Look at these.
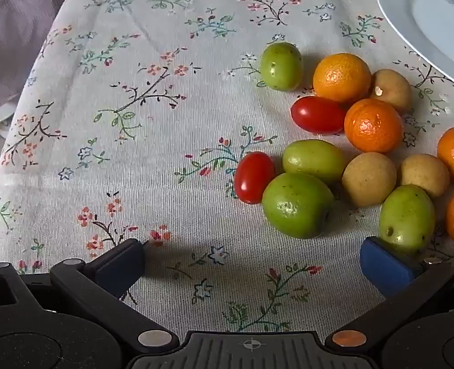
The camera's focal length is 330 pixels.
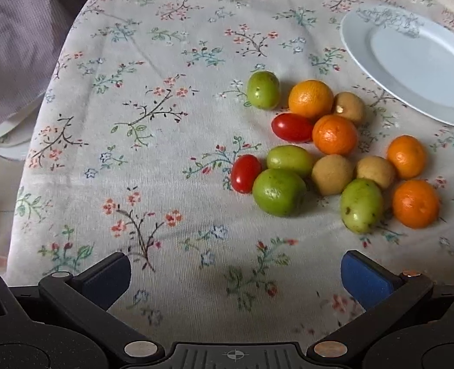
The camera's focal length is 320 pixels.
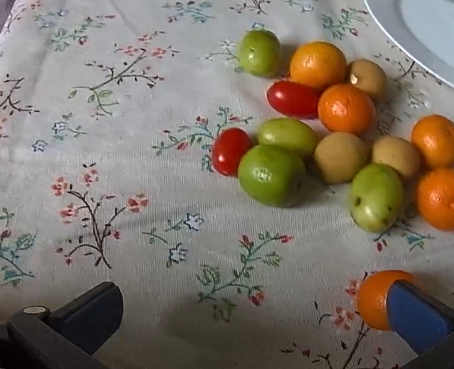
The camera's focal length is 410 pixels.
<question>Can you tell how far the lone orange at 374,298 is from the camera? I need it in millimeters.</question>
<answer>Approximately 157 mm.</answer>
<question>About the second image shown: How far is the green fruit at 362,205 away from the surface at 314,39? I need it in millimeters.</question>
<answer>Approximately 205 mm.</answer>
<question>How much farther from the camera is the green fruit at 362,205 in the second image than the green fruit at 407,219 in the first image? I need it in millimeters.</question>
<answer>49 mm.</answer>
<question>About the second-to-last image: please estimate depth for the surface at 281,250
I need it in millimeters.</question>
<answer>Approximately 190 mm.</answer>
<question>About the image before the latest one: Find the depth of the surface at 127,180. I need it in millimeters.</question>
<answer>Approximately 216 mm.</answer>
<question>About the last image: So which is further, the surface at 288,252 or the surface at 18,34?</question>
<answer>The surface at 18,34.</answer>
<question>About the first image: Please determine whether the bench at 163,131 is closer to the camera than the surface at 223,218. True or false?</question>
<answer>False.</answer>
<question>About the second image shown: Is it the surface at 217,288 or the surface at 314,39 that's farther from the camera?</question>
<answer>The surface at 314,39.</answer>
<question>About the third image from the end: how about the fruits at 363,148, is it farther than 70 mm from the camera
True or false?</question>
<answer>True.</answer>
